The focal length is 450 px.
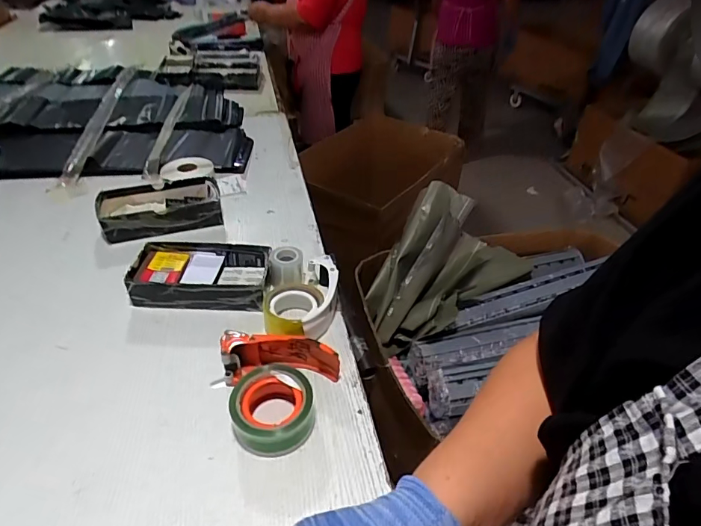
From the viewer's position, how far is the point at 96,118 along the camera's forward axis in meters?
1.15

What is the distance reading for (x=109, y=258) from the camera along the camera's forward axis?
787 millimetres

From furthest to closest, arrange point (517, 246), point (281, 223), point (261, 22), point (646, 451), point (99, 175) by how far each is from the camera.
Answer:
point (261, 22)
point (517, 246)
point (99, 175)
point (281, 223)
point (646, 451)

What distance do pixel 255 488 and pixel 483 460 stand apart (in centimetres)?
30.6

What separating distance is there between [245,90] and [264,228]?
0.76 m

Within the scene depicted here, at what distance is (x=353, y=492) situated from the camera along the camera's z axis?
49.7 centimetres

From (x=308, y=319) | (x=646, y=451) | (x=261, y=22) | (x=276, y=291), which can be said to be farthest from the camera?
(x=261, y=22)

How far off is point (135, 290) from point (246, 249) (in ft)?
0.59

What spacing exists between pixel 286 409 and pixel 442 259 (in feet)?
2.08

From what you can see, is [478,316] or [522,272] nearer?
[478,316]

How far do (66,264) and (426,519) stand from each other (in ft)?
2.50

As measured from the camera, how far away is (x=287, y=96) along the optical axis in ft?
7.02

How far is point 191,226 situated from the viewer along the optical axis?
0.86 meters

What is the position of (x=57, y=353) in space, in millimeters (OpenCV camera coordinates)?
(-414, 128, 636)

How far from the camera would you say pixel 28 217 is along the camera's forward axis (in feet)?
2.94

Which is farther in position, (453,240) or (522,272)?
(522,272)

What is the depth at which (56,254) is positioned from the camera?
32.07 inches

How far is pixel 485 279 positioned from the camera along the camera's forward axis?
117.1cm

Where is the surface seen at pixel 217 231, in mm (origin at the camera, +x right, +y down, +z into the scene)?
(-259, -62, 875)

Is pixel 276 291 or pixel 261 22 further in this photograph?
pixel 261 22

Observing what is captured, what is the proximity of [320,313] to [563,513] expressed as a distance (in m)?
0.46

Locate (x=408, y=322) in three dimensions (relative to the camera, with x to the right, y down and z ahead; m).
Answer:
(0.137, 0.141, 1.064)

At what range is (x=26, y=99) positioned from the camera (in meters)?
1.26
